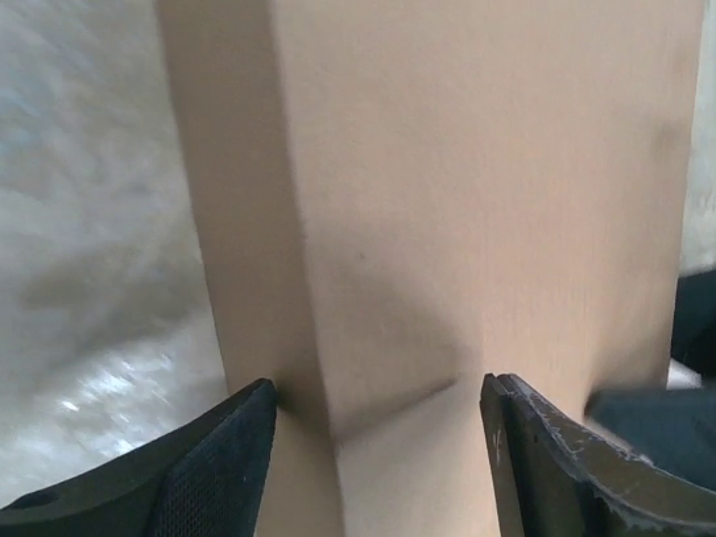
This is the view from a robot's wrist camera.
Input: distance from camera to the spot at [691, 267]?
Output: Roughly 390 mm
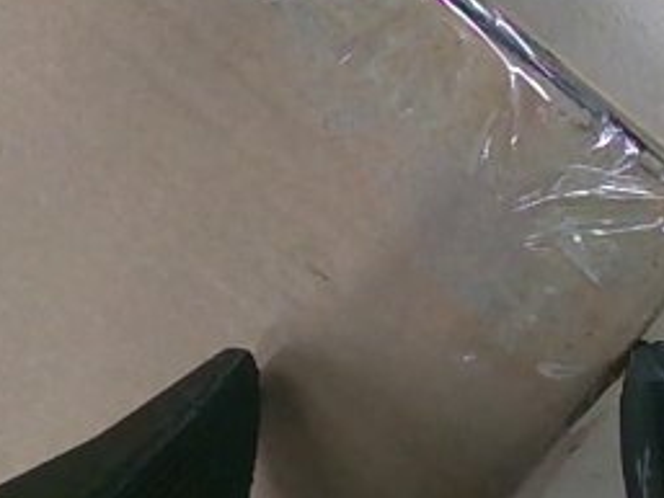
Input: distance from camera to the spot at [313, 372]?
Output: Roughly 154 mm
